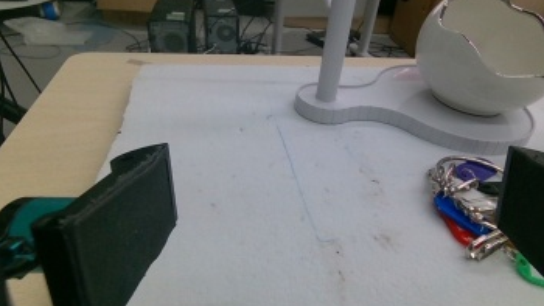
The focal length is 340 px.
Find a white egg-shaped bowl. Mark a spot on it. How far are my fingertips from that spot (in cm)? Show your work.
Where the fingertips would meet: pixel (330, 161), depth ≈ 11.4 cm
White egg-shaped bowl: pixel (476, 81), depth ≈ 29.7 cm
Ahead = object depth - fingertip depth = 29.7 - 11.4 = 18.3 cm
Right of the fingertips ≈ 14.5 cm
Down from the fingertips ≈ -5.9 cm
Total distance = √(ahead² + right² + down²) = √(18.3² + 14.5² + (-5.9)²) = 24.1 cm
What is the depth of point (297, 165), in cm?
26.4
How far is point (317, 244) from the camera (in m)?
0.206
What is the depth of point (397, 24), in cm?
260.3
